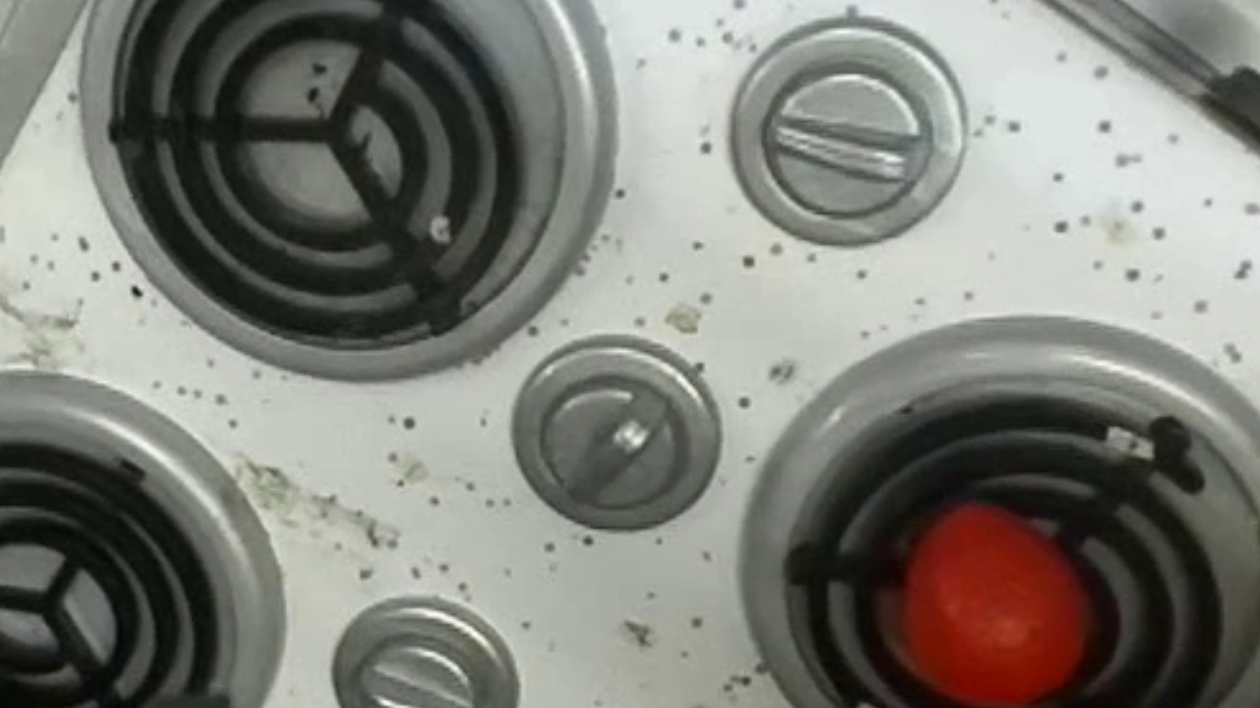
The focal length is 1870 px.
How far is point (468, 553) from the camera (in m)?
0.519
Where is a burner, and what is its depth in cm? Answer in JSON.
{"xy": [348, 100], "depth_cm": 46.0}
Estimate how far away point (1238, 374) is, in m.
0.444
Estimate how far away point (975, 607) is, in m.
0.449
